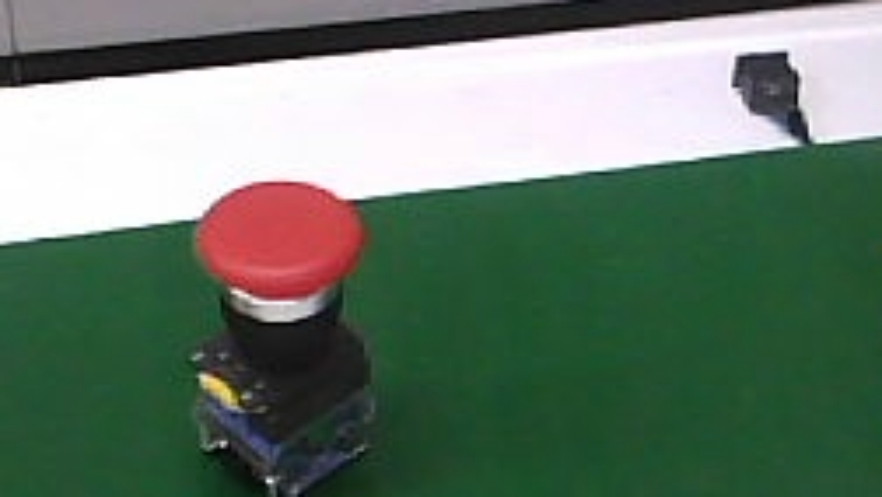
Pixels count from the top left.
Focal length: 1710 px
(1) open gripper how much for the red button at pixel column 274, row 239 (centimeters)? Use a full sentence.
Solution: The red button at pixel column 274, row 239 measures 3.7 centimeters across.
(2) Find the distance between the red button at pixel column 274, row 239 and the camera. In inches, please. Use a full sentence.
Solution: The red button at pixel column 274, row 239 appears at a camera distance of 15.1 inches.
